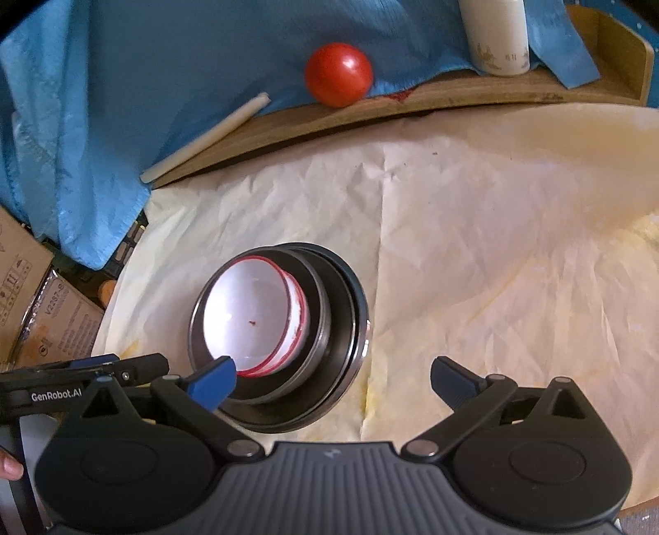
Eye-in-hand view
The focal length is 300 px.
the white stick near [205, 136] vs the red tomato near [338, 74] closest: red tomato
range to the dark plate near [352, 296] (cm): 22.1
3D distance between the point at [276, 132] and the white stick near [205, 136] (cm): 11.6
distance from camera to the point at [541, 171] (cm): 23.2
